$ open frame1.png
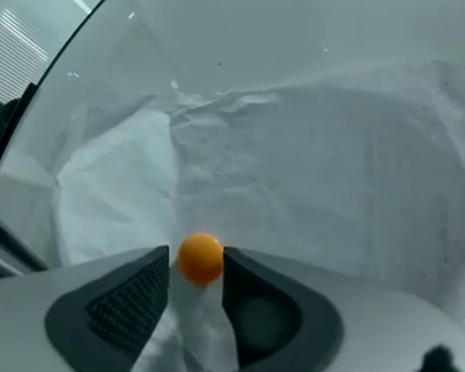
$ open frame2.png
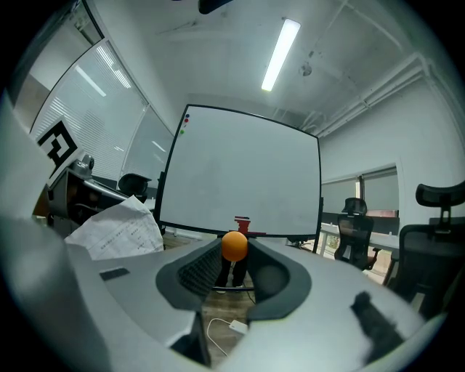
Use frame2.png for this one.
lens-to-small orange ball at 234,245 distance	10.7 cm
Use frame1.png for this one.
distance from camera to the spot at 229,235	12.4 cm
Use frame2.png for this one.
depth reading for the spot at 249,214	68.9 cm
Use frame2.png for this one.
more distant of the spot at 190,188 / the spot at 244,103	The spot at 244,103
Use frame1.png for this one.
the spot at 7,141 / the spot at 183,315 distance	51.1 cm
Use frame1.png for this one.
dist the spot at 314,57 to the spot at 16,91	125.3 cm
